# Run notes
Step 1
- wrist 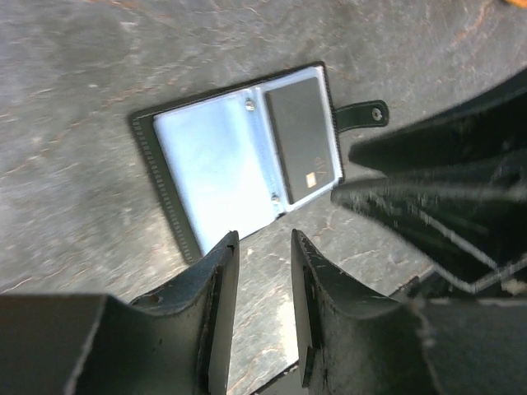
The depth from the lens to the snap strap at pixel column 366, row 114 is 10.3 inches.
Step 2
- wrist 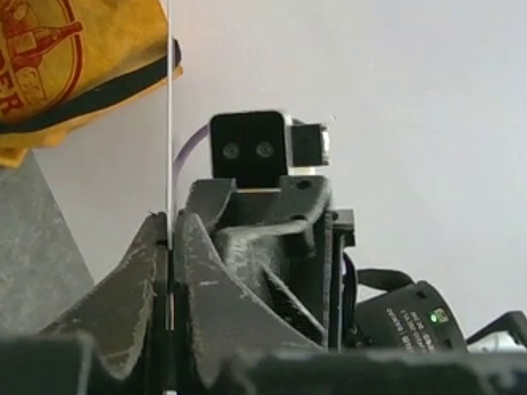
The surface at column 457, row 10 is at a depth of 30.7 inches.
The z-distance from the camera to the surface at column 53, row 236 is 29.2 inches.
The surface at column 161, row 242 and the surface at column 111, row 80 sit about 19.2 inches from each other.
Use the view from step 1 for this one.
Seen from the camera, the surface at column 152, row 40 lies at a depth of 7.2 inches.
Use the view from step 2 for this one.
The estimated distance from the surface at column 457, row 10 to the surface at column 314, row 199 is 23.4 inches.
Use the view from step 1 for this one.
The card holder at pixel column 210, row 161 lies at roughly 8.2 inches from the camera.
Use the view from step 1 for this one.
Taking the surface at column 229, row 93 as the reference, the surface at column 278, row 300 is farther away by 2.4 inches.
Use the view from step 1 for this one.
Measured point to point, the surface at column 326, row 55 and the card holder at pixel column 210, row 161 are 5.3 inches apart.
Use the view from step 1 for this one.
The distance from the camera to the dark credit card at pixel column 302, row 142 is 9.7 inches.
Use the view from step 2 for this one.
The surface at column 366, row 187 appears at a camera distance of 31.9 inches.
